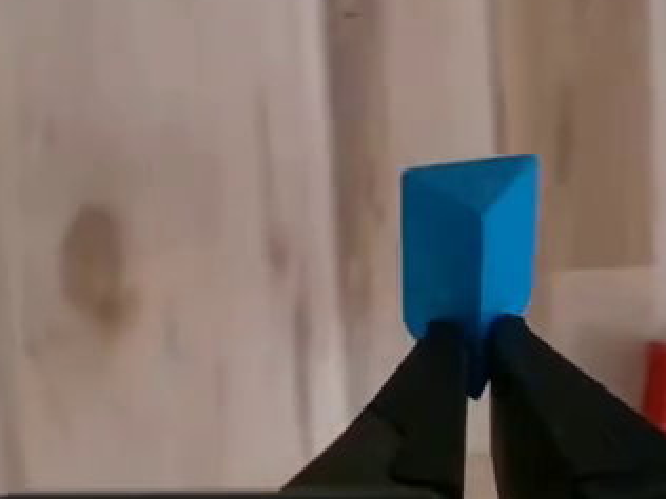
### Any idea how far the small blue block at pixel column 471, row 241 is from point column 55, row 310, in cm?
13.5

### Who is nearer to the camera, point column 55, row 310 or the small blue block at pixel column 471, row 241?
small blue block at pixel column 471, row 241

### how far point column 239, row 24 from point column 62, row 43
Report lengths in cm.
4.6

